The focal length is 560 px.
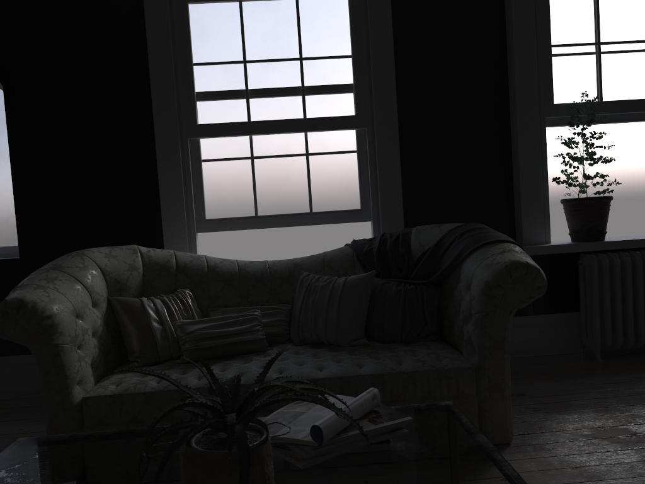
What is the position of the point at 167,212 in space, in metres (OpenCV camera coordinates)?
(-1.17, -0.31, 4.21)

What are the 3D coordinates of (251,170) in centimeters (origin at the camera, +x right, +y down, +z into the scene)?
(-55, -64, 434)

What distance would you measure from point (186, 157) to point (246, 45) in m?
0.96

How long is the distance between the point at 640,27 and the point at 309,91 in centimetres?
267

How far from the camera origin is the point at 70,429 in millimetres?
2750

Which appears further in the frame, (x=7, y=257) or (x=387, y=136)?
(x=7, y=257)

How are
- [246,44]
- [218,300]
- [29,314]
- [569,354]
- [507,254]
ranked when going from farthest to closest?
1. [569,354]
2. [246,44]
3. [218,300]
4. [507,254]
5. [29,314]

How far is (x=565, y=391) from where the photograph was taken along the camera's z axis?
3625 mm

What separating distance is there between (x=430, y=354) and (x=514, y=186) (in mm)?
2042

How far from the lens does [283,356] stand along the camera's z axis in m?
3.20

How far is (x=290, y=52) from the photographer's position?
426 centimetres

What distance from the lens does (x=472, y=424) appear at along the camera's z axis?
168 centimetres

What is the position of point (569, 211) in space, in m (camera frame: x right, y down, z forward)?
(1.92, -0.32, 4.33)

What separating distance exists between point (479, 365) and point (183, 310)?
5.85 ft

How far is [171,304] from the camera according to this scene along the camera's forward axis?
344 centimetres

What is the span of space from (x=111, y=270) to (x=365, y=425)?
2.39 metres

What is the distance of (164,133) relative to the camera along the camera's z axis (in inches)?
165

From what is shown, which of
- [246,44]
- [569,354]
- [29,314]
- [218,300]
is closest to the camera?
[29,314]

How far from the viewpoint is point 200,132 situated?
423 cm

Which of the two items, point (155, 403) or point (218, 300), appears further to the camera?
point (218, 300)

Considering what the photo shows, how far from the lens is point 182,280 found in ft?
12.1

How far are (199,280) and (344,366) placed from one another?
128 cm

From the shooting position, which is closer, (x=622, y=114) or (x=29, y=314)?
(x=29, y=314)
